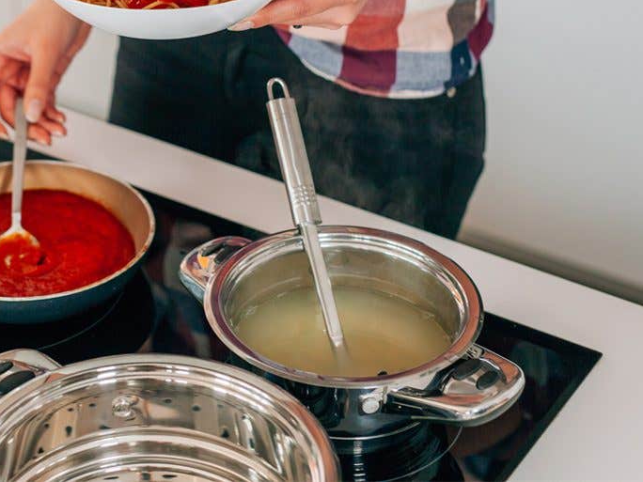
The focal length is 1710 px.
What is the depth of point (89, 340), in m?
1.500
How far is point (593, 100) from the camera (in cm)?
248.6
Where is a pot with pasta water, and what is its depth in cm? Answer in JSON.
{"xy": [375, 320], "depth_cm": 141.1}
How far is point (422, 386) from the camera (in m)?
1.288
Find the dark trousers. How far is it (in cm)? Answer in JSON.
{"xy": [333, 124], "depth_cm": 187.0}
